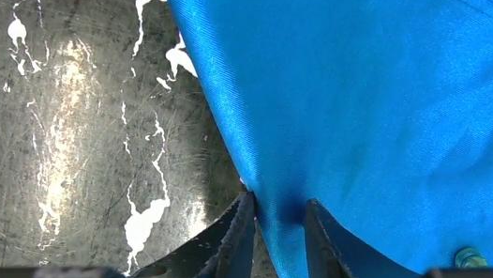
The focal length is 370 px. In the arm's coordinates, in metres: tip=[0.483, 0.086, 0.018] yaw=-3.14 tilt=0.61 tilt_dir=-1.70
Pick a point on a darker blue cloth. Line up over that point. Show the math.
Darker blue cloth: pixel (387, 69)
Spot straight below the gripper: (275, 205)
Error right in the image ≈ 0.043 m
Error up in the image ≈ 0.054 m
Image right, in the arm's axes = (cos(yaw), sin(yaw)) = (cos(-3.14), sin(-3.14)) = (-1.000, -0.002)
Image up, in the arm's axes = (-sin(yaw), cos(yaw)) = (0.002, -1.000)
Move = error right * image right + error up * image up = 0.043 * (-1.000, -0.002) + 0.054 * (0.002, -1.000) = (-0.043, -0.054) m
Goal = tip + move = (0.483, 0.086) + (-0.043, -0.054) = (0.440, 0.032) m
Length of the move = sqrt((-0.043)^2 + (-0.054)^2) = 0.069 m
Lined up already (within 0.02 m)? 0.069 >= 0.02, so no
